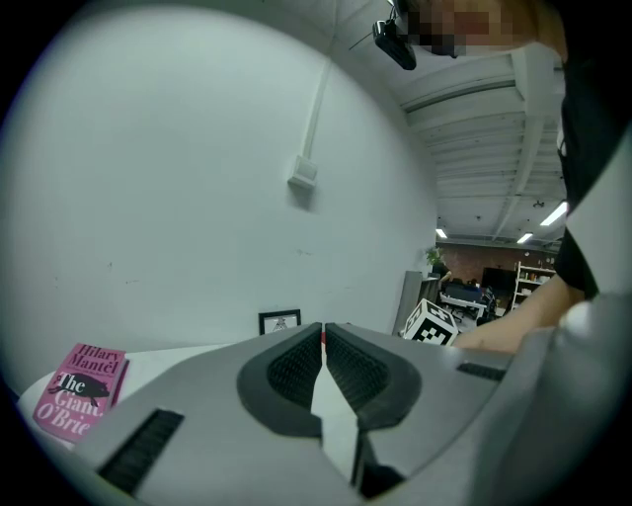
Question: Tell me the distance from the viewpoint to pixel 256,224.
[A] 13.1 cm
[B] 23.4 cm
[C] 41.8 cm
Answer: [C]

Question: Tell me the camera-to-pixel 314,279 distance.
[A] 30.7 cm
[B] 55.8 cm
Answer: [B]

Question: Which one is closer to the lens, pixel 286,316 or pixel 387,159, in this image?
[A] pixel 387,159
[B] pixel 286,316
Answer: [B]

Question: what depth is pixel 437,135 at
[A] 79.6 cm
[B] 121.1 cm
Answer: [B]

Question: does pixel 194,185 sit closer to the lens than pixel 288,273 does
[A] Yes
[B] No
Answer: [A]

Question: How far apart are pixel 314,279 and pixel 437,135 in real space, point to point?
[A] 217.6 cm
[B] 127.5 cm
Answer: [A]

